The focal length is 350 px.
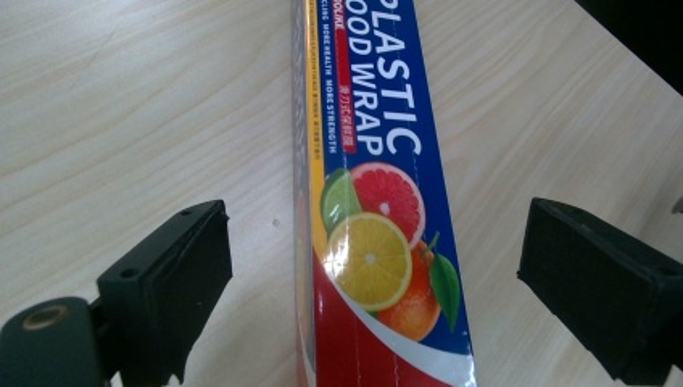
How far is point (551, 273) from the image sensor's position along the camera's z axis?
0.278ft

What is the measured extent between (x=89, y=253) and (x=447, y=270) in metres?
0.14

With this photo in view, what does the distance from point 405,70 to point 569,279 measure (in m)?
0.10

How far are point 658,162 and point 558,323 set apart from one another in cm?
14.5

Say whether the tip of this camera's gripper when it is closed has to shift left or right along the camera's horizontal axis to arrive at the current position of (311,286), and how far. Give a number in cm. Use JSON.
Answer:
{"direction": "left", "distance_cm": 2.0}

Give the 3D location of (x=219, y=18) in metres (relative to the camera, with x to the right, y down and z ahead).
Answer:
(-0.068, -0.099, 0.196)

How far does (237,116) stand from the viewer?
179mm

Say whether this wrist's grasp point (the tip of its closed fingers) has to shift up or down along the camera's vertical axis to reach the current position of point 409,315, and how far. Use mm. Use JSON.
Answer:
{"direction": "down", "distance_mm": 32}

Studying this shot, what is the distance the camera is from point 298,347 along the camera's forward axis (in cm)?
14.3

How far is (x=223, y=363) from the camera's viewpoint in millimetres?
141

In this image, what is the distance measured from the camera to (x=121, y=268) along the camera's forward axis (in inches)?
2.44

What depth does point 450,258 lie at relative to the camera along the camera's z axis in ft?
0.40

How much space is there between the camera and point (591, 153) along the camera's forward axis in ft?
0.73

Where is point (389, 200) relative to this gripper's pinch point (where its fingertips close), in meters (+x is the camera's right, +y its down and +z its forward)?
(0.007, -0.004, 0.010)

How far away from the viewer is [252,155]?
173 millimetres

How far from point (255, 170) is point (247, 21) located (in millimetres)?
93

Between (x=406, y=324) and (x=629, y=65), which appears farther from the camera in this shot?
(x=629, y=65)

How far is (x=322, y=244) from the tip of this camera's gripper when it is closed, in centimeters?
1.9

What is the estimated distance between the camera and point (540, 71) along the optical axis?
0.24 metres

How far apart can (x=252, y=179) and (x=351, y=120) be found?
0.06 meters

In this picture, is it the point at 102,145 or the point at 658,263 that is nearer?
the point at 658,263

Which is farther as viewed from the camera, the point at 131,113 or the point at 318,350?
the point at 131,113

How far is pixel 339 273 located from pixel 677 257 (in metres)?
0.23

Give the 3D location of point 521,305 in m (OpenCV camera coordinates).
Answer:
(0.093, 0.058, 0.177)

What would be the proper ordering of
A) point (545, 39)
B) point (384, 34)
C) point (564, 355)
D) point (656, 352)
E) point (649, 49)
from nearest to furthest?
point (656, 352)
point (384, 34)
point (564, 355)
point (545, 39)
point (649, 49)

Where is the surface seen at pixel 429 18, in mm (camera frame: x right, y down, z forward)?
(60, -117, 232)

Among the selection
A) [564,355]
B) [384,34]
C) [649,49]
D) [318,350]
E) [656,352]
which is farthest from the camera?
[649,49]
